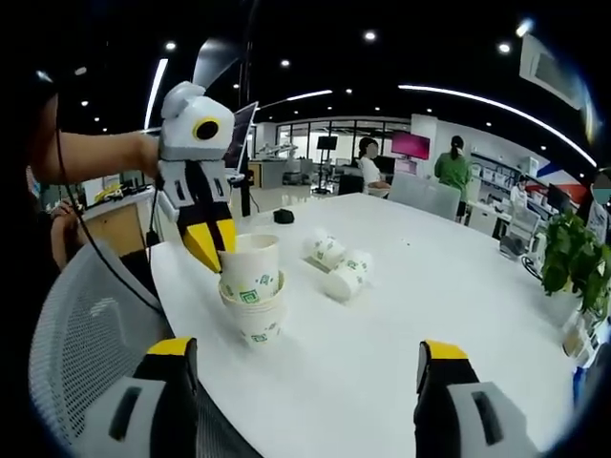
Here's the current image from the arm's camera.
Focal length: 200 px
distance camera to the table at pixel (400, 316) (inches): 11.5
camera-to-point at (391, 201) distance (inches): 44.2
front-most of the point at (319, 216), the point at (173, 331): point at (173, 331)
